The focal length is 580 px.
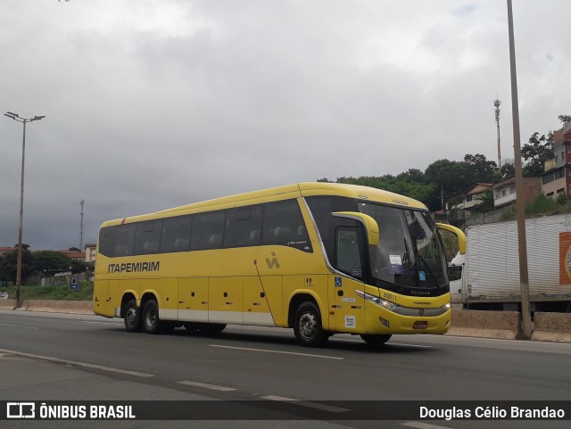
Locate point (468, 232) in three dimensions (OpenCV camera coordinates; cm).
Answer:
(788, 77, 2494)

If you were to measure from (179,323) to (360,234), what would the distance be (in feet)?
28.2

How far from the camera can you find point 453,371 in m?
9.17

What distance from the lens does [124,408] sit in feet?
22.1

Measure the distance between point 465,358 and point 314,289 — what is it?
3348 mm

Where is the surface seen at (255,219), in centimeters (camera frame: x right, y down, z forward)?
(-73, 13, 1426)

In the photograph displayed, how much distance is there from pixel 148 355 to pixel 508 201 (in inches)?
2718

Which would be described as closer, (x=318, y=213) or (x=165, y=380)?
(x=165, y=380)

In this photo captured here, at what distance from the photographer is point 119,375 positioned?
8.99m

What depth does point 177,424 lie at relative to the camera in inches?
235

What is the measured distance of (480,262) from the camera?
79.6 feet

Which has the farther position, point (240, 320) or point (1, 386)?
point (240, 320)

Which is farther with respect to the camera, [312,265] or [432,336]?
[432,336]

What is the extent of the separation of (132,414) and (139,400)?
0.65 metres

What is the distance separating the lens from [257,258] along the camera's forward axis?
14.0m

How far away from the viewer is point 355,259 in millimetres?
11805

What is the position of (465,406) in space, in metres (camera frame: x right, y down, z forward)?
(2.03, 2.17, 6.56)

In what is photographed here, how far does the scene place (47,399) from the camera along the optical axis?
24.1 ft

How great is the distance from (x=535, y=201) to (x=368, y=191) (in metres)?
28.0

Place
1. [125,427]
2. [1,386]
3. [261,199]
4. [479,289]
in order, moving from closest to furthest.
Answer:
[125,427] → [1,386] → [261,199] → [479,289]

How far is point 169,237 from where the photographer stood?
56.6ft

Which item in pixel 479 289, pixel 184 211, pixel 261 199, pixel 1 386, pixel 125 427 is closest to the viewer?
pixel 125 427

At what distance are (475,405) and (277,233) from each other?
757 cm
